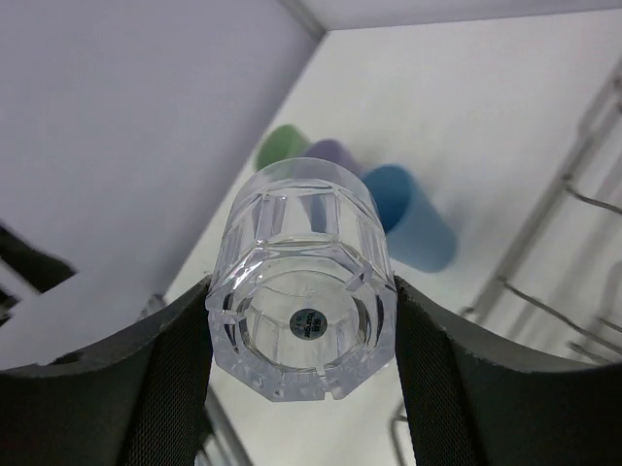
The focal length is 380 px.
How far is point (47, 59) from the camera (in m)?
0.63
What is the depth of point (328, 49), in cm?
81.1
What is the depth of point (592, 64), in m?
0.42
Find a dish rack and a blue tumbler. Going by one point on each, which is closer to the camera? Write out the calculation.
Dish rack: at (590, 329), depth ≈ 32.2 cm
Blue tumbler: at (420, 238), depth ≈ 36.8 cm
Comparison: 32.2 < 36.8
Closer to the camera: dish rack
